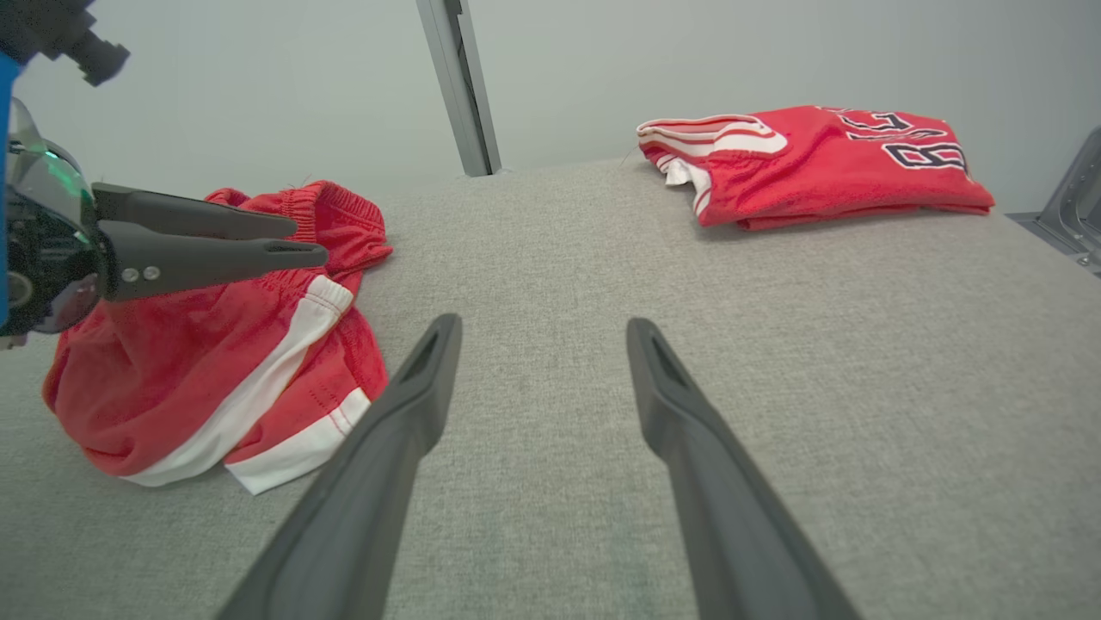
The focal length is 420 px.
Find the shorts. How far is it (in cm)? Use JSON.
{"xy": [188, 379], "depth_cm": 17.9}
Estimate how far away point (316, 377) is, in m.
0.184
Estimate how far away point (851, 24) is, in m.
0.543
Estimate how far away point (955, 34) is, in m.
0.540
